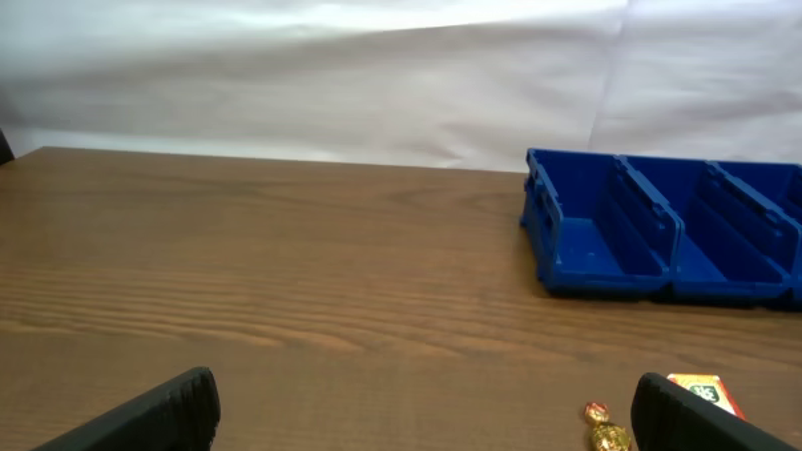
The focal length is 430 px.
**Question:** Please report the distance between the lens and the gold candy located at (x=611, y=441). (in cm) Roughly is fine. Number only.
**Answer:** 26

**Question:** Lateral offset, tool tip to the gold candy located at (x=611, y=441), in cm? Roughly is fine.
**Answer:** 11 to the right

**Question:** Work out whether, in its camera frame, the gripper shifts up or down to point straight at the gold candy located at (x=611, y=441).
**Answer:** down

